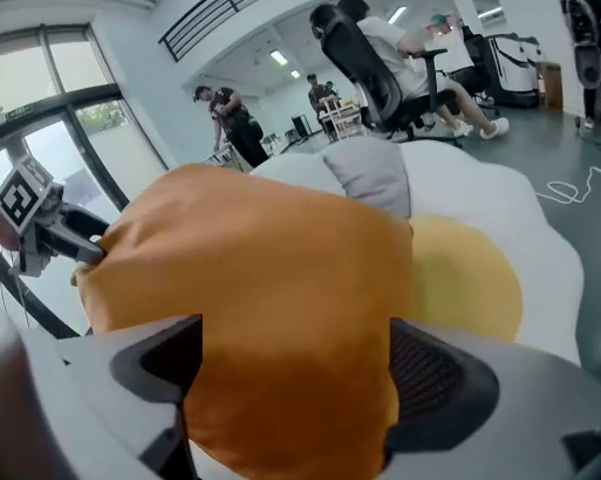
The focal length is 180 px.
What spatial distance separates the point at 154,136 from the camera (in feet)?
6.267

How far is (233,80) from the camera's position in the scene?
3567mm

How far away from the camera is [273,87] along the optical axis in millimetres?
5212

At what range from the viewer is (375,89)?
0.747m

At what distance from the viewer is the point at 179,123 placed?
7.315 feet

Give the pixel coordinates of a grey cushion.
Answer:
(373, 178)

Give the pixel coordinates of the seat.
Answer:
[484,201]

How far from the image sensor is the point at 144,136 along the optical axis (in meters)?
1.912

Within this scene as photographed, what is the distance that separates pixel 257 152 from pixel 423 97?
2.180 m

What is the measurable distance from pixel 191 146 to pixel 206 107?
1.247 m

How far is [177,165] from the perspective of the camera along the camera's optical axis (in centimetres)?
221.7

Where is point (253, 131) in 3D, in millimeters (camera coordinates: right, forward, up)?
(-673, 2244, 1568)

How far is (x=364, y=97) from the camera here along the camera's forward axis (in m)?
0.822

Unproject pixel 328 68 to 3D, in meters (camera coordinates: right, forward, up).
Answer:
(1.071, 4.712, 6.126)

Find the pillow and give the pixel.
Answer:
[263, 307]
